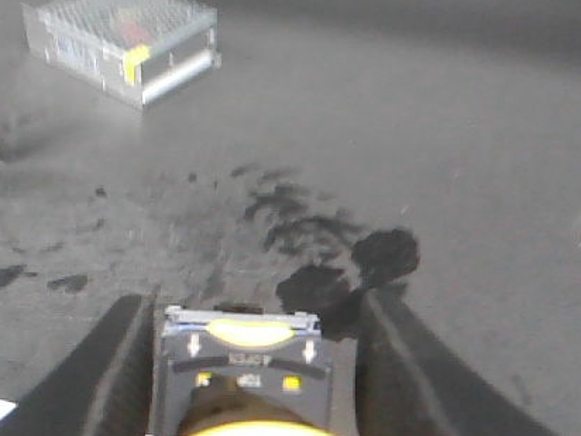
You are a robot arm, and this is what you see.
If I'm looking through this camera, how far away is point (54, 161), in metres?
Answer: That's 0.465 m.
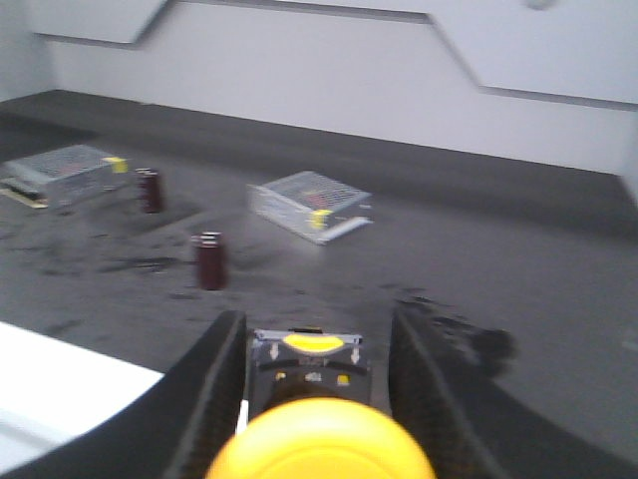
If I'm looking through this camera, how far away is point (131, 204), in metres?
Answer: That's 0.651 m.
